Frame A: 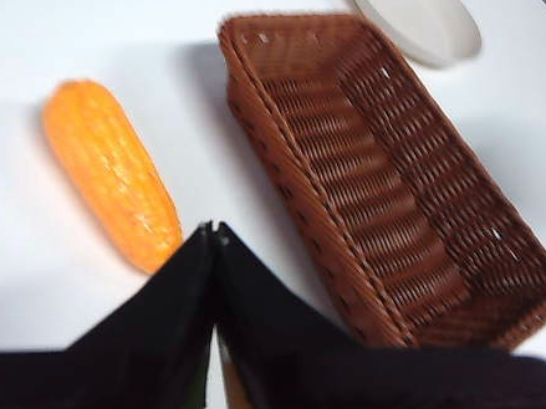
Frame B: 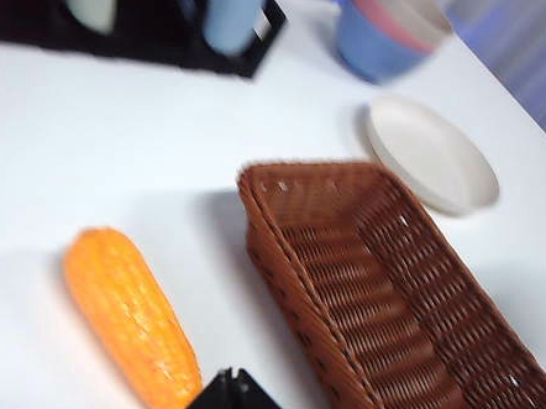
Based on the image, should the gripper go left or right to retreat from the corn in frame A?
right
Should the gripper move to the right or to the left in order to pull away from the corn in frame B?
right
